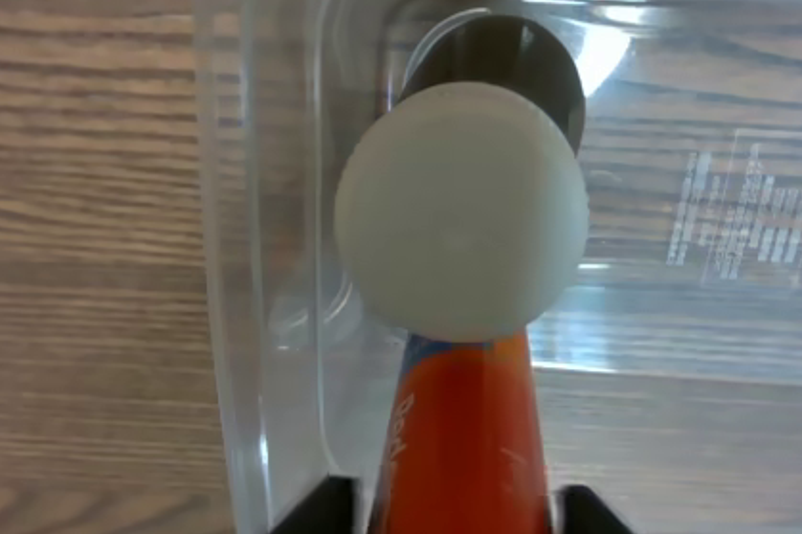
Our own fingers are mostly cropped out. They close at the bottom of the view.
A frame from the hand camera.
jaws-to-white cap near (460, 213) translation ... Right by 0.2 centimetres, up by 5.0 centimetres, back by 0.7 centimetres.
